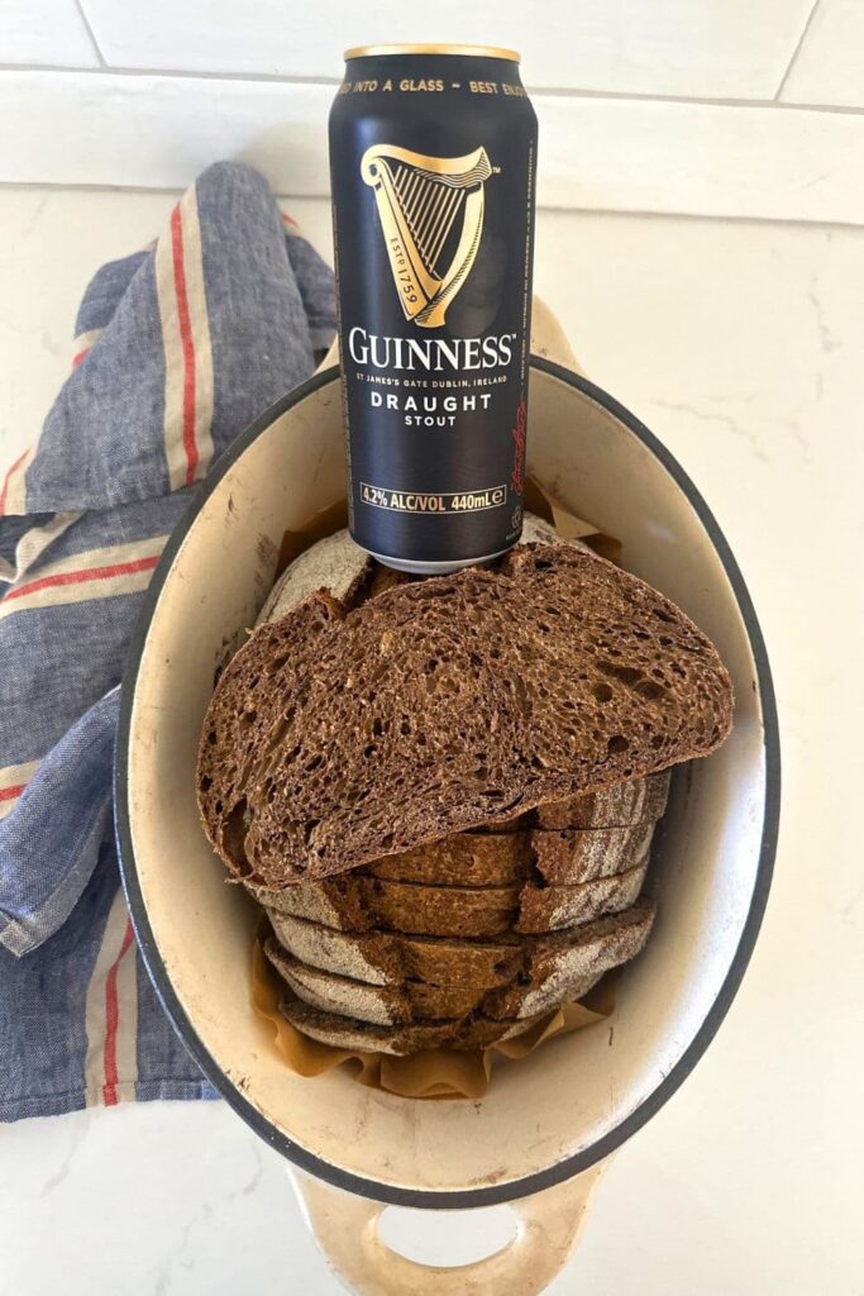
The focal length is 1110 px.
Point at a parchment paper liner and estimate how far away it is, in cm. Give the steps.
Location: (433, 1059)
Endpoints: (407, 1095), (526, 484)
Size in the image = √((526 − 407)² + (1095 − 484)²) = 622 px
Actual size ≈ 23.7 cm
Depth = focal length × actual size / size in the image = 1110 × 23.7 / 622 = 42.3 cm
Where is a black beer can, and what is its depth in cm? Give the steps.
Location: (435, 299)
Endpoints: (432, 46), (435, 571)
Size in the image = √((435 − 432)² + (571 − 46)²) = 525 px
Actual size ≈ 15.9 cm
Depth = focal length × actual size / size in the image = 1110 × 15.9 / 525 = 33.6 cm
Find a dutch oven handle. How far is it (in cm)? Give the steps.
Location: (539, 341)
Endpoints: (324, 357), (564, 336)
Size in the image = √((564 − 324)² + (357 − 336)²) = 241 px
Actual size ≈ 9.1 cm
Depth = focal length × actual size / size in the image = 1110 × 9.1 / 241 = 41.9 cm
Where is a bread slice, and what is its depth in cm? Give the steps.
Location: (447, 711)
Endpoints: (199, 781), (707, 642)
Size in the image = √((707 − 199)² + (781 − 642)²) = 527 px
Actual size ≈ 17.4 cm
Depth = focal length × actual size / size in the image = 1110 × 17.4 / 527 = 36.6 cm
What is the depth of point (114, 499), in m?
0.460
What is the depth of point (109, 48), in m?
0.442
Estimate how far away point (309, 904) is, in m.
0.392
